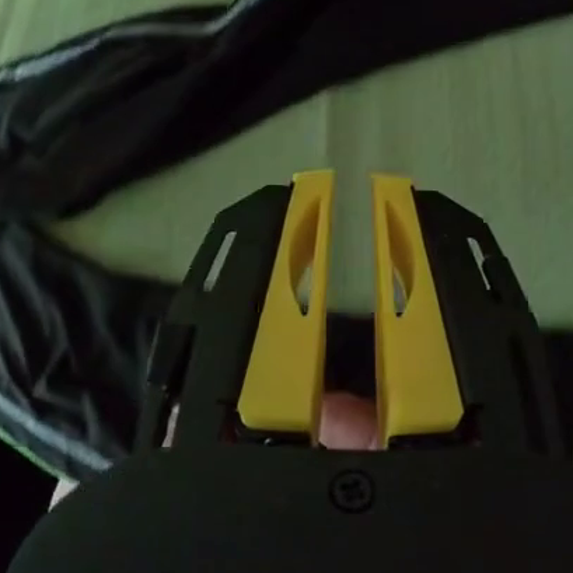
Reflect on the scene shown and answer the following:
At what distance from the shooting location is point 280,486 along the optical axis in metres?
0.054

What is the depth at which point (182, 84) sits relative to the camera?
0.902 feet

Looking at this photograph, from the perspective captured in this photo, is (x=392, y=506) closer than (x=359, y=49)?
Yes

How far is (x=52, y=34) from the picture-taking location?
1.224 ft

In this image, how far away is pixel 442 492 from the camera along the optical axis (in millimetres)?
50

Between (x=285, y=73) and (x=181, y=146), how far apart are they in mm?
97

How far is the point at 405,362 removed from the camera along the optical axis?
2.84 inches

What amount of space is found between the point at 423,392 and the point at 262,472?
31 mm

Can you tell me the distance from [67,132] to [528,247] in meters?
0.392

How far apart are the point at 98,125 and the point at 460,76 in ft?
0.977

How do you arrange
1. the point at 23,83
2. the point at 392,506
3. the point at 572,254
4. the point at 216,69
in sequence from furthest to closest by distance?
1. the point at 23,83
2. the point at 216,69
3. the point at 572,254
4. the point at 392,506

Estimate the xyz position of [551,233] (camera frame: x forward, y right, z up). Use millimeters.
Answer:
(195, 152, 25)

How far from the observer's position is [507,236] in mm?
206

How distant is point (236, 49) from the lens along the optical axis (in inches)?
10.04

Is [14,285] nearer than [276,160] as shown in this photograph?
No

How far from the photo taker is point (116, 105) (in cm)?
30.4

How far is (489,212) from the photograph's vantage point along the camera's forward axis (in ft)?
0.685

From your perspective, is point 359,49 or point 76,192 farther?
point 76,192

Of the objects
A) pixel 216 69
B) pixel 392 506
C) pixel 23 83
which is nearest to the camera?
pixel 392 506

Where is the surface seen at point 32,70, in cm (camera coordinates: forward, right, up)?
(37.8, -31.4, 23.0)

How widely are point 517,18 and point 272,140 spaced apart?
0.615 ft

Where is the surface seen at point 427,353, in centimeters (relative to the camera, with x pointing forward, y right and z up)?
(7.3, 2.6, -1.3)

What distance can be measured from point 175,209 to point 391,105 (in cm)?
17.5
